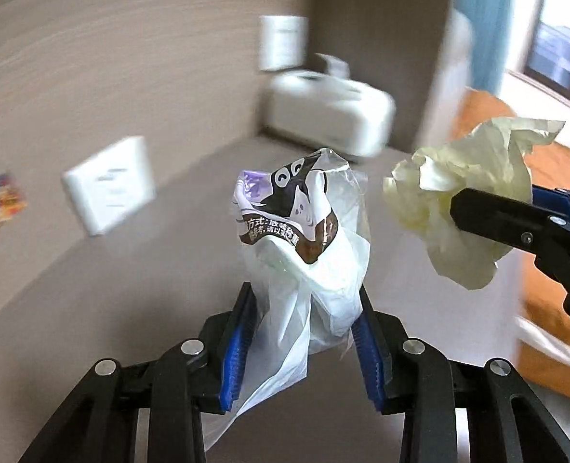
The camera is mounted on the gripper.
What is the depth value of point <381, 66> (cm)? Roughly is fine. Depth: 38 cm.
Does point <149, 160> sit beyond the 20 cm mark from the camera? yep
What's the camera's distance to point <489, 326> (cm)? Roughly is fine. It's about 24 cm away.
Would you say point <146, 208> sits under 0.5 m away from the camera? yep
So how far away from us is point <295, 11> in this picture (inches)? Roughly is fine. Looks like 14 in.
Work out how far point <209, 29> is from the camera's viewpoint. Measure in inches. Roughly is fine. Its depth is about 11 in.
